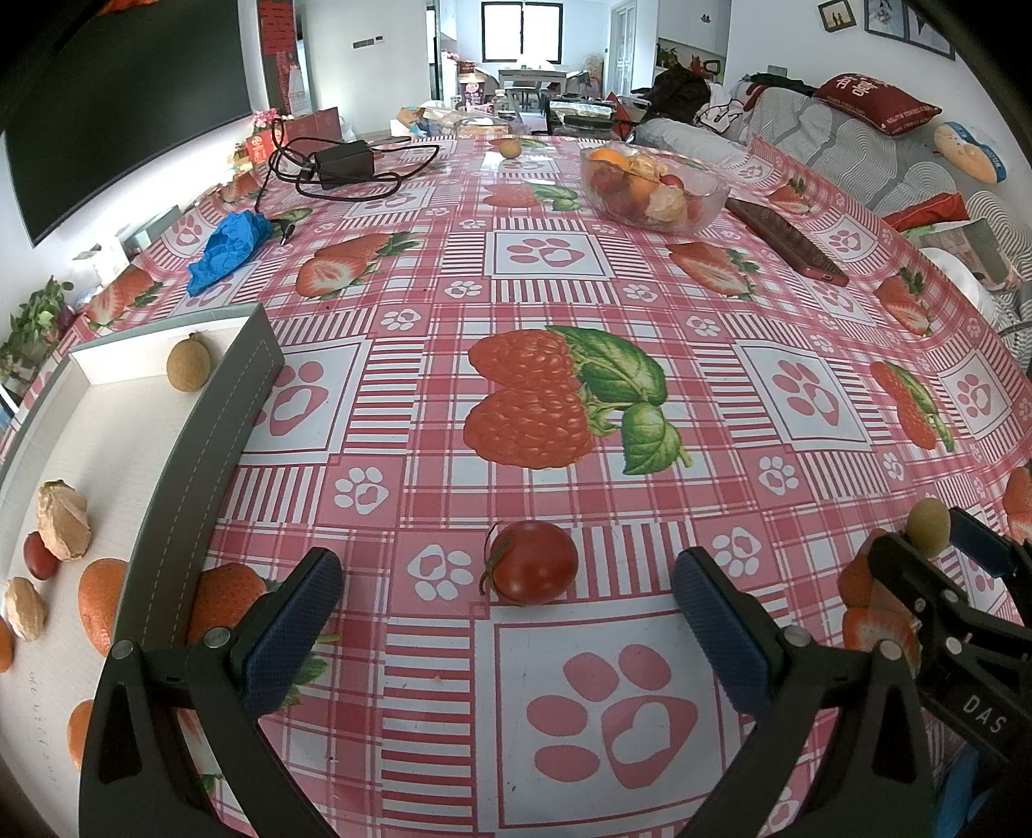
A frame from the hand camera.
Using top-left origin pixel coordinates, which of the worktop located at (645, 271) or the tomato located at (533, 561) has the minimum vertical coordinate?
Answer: The worktop.
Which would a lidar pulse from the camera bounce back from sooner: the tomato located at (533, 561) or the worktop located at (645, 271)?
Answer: The tomato.
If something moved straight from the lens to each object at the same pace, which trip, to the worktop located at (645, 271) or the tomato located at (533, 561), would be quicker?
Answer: The tomato.
